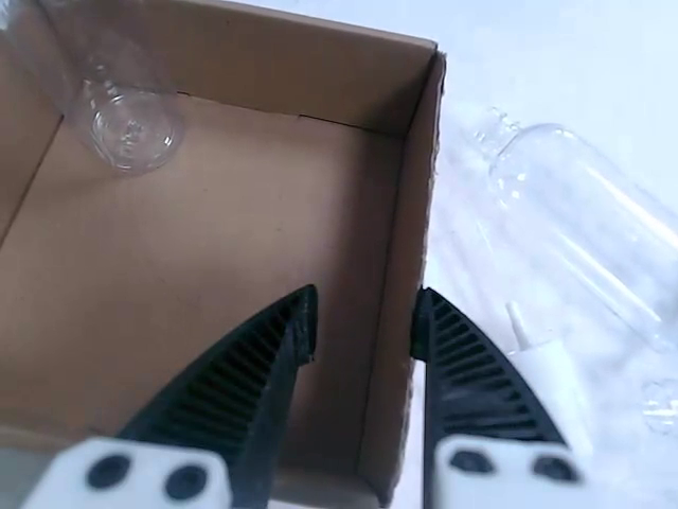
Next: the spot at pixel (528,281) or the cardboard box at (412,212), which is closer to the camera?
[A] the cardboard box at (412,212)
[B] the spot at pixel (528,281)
[A]
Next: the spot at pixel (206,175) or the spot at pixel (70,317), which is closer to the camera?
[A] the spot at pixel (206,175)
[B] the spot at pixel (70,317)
[B]
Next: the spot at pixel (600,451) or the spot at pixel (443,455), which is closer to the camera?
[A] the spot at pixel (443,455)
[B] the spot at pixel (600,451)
[A]
